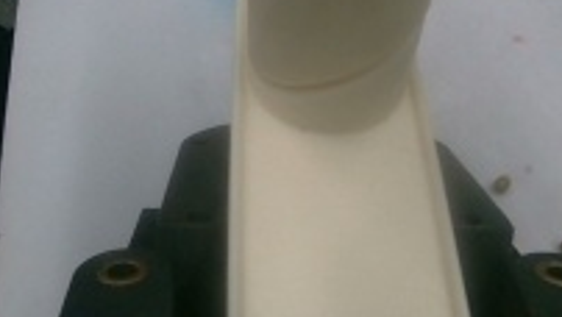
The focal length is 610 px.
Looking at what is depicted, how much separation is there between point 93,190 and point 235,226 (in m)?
0.112

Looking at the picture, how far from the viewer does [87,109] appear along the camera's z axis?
0.650ft

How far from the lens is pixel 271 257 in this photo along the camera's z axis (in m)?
0.078

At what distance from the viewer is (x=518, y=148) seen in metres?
0.193

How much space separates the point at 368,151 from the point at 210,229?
2.6 cm

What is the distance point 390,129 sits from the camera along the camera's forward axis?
0.298 ft

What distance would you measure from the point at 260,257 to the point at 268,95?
2.7 cm

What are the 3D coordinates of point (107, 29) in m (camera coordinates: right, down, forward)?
(-0.064, -0.048, 0.221)

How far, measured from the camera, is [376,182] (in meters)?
0.085

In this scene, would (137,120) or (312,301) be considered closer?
(312,301)

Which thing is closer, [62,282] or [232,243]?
[232,243]

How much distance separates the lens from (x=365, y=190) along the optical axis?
84 millimetres

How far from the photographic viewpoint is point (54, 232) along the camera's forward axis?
17.1 cm

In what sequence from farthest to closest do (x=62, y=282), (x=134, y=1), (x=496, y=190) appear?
(x=134, y=1) > (x=496, y=190) > (x=62, y=282)

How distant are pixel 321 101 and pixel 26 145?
0.132m

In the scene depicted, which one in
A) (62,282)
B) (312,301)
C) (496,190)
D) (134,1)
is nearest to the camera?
(312,301)

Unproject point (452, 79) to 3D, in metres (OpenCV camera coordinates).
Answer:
(0.059, -0.027, 0.211)

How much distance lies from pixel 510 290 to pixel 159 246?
0.144 ft

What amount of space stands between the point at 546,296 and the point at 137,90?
16.1 centimetres

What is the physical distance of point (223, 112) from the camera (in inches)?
7.80

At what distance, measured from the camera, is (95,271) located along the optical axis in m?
0.072

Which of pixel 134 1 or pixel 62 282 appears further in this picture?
pixel 134 1

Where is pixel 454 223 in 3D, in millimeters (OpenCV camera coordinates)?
(24, 9, 84)
